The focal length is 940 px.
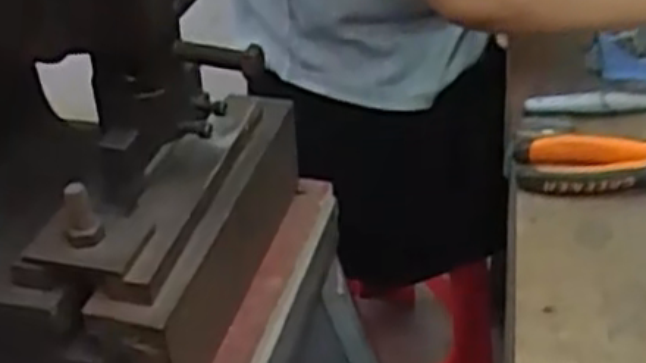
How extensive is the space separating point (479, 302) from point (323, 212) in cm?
56.1

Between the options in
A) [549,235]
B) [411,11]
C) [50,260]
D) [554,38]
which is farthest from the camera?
[411,11]

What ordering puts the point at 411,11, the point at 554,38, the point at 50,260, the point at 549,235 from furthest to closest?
1. the point at 411,11
2. the point at 554,38
3. the point at 549,235
4. the point at 50,260

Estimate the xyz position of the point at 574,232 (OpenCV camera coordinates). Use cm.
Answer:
(16.2, 3.3, 59.9)

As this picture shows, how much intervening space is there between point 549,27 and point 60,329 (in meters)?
0.448

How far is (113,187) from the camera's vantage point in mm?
557

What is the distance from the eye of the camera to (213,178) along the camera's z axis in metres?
0.564

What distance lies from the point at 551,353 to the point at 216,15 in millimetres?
531

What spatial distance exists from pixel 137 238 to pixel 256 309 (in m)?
0.118

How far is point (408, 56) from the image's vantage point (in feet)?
3.023

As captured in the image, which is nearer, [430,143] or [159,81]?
[159,81]

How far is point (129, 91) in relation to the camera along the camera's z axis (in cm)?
52.8

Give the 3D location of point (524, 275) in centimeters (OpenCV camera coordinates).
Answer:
(12.4, 5.8, 57.3)

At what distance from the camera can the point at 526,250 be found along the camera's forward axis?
590 mm

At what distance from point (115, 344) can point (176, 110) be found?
0.442ft

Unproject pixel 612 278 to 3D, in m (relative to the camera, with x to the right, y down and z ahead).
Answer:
(0.176, 0.059, 0.562)

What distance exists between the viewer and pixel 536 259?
23.03 inches

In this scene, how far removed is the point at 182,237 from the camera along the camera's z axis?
0.523 metres

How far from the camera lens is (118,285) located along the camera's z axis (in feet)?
1.651

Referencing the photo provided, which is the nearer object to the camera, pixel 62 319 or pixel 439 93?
pixel 62 319

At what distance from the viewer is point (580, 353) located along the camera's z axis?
0.516m

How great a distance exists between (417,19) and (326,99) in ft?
0.395

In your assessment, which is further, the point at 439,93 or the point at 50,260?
the point at 439,93
